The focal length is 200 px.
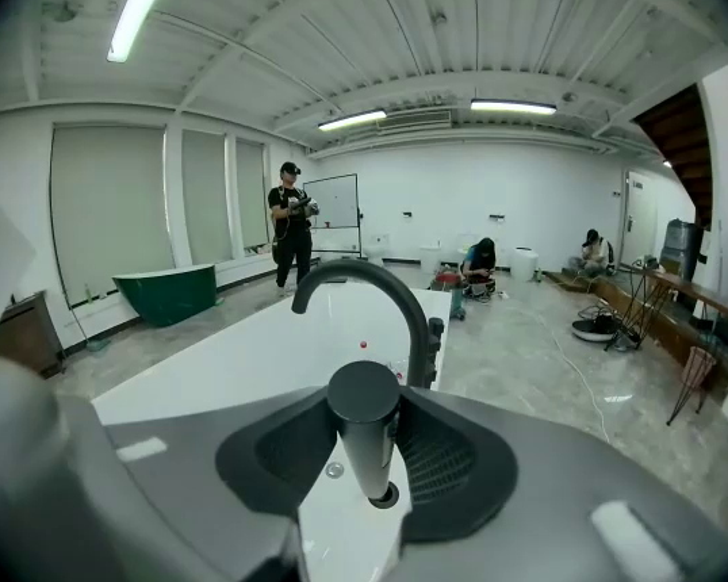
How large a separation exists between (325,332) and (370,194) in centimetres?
395.6

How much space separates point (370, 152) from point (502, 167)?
9.017 ft

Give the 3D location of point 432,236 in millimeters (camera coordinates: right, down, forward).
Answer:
(1410, -1136, 4035)

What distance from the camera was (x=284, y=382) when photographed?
0.866 m

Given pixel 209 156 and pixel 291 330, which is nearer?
pixel 291 330

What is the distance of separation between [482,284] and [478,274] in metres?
0.228

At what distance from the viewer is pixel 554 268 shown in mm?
3144

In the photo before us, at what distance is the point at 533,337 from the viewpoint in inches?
57.83

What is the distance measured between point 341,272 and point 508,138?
14.952 ft

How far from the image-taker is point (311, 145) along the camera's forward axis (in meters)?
3.972

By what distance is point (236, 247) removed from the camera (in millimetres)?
3267

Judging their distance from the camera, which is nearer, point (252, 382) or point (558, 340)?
point (252, 382)

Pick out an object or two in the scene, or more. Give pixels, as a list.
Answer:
- green tub (167, 291)

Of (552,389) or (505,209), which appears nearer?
(552,389)

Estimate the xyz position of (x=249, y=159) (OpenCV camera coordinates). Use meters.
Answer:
(-2.167, -2.453, 3.193)

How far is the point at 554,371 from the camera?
3.483 ft

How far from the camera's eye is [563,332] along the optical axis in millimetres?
1467

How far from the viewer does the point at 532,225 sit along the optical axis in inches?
123.04
